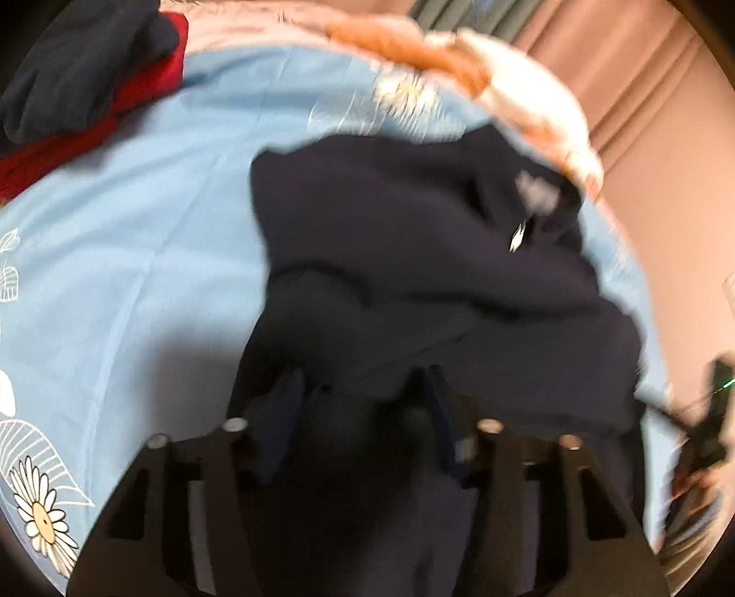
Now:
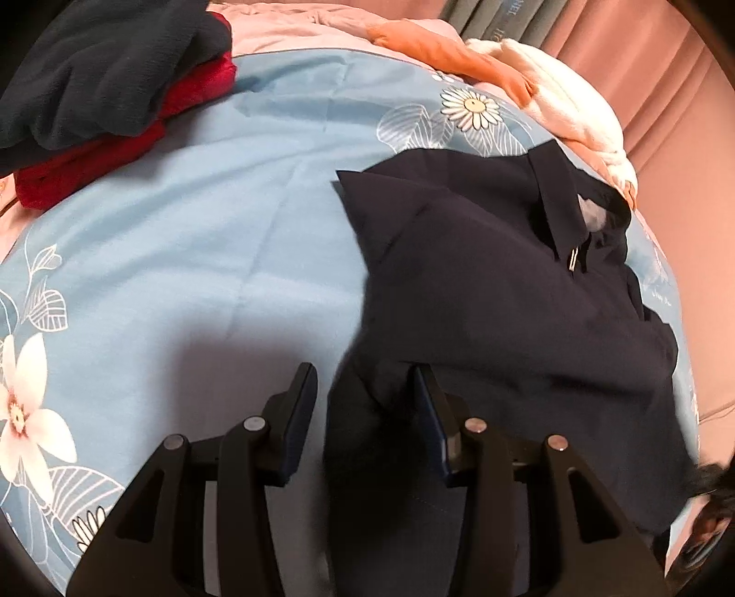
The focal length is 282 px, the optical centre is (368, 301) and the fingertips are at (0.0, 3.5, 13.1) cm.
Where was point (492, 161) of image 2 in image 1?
[425, 147]
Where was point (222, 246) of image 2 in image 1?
[144, 224]
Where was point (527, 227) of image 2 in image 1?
[460, 211]
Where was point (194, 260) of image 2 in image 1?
[120, 236]
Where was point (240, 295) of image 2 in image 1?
[152, 265]
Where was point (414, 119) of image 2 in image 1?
[344, 108]
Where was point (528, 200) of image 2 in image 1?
[463, 183]
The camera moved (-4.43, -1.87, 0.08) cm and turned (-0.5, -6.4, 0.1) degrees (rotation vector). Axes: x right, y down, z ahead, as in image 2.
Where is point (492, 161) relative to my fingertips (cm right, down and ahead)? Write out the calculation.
In image 1: (425, 147)
Lens distortion: too large to triangulate
Depth by eye ≈ 23.6 cm
Right of the camera ≈ 12.4 cm
Down from the camera ≈ -14.0 cm
Offset = (right, down, depth) − fingertips = (12.4, -14.0, 23.6) − (0.0, 3.5, 13.1) = (12.4, -17.5, 10.5) cm
Between the fingers? no
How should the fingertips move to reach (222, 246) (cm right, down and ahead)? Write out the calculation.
In image 1: (144, 224)
Lens distortion: too large to triangulate
Depth by eye ≈ 15.5 cm
Right of the camera ≈ -9.0 cm
Down from the camera ≈ -3.4 cm
Offset = (right, down, depth) − fingertips = (-9.0, -3.4, 15.5) − (0.0, 3.5, 13.1) = (-9.0, -6.9, 2.4) cm
Between the fingers? no
